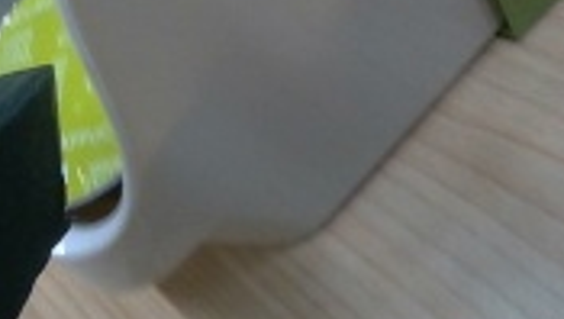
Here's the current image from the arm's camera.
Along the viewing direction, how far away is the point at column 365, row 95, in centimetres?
I'd estimate 16.7 cm.

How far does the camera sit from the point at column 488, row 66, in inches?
Looks like 8.1 in.

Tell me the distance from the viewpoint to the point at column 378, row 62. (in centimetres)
Approximately 16.3 cm.

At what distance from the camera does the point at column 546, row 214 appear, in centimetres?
17.4 cm.

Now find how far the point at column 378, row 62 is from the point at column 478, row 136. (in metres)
That's roughly 0.045 m.

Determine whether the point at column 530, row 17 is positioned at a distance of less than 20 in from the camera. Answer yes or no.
Yes

